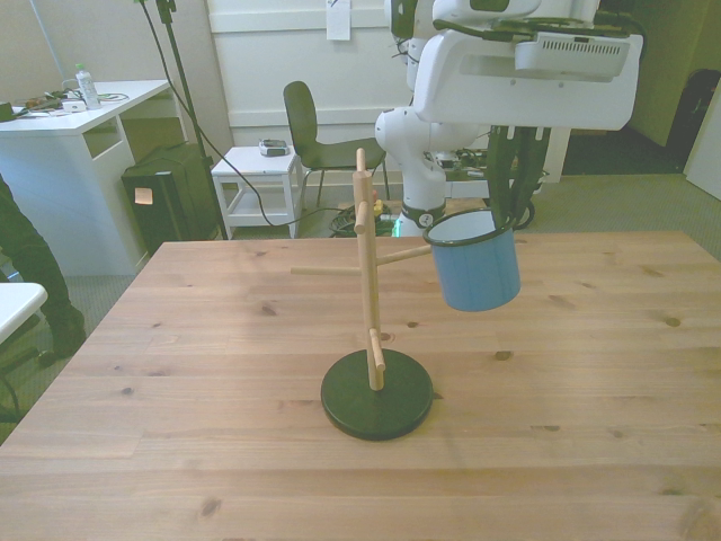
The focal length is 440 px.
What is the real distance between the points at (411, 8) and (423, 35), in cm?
6.2
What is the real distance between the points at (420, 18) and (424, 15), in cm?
0.8
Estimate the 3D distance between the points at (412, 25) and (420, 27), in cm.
1.5
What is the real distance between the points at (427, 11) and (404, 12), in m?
0.04
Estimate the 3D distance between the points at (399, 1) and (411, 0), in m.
0.02
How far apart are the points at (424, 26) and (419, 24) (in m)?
0.009
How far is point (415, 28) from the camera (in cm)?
77.5
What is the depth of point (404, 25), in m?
0.77
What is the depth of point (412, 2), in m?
0.74
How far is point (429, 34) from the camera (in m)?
0.79
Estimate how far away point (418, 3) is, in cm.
74.2
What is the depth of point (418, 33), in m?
0.79
